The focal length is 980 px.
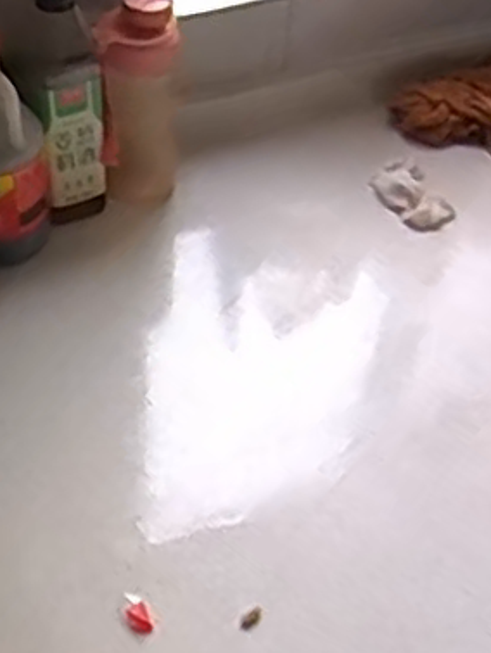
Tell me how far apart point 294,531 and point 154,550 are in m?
0.101

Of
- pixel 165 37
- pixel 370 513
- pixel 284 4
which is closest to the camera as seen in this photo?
pixel 370 513

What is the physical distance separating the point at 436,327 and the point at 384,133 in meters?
0.311

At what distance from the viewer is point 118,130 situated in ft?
2.828

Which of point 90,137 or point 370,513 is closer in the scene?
point 370,513

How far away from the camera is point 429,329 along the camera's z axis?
847mm

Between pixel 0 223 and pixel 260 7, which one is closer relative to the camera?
pixel 0 223

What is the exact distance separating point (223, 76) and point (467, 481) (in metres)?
0.502

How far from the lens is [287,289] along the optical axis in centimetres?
130.0

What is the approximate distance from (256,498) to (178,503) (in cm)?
5.7

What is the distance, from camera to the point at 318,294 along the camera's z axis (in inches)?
51.86

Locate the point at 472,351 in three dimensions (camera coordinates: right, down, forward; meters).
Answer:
(0.189, 0.020, 0.836)

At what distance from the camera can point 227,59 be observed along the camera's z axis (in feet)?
3.301

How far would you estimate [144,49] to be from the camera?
810 millimetres

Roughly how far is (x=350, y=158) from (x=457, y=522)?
513 millimetres

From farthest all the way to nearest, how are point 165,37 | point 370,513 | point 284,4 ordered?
point 284,4
point 165,37
point 370,513

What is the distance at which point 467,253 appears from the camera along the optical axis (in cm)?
91.6

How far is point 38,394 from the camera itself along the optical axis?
2.502 feet

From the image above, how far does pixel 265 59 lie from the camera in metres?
1.003

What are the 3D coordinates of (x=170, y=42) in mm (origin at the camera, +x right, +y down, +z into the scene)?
(-64, -241, 817)

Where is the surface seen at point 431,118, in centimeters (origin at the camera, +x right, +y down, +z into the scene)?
(19.1, -21.6, 101.9)

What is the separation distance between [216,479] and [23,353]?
7.39 inches

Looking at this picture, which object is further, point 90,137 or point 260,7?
point 260,7
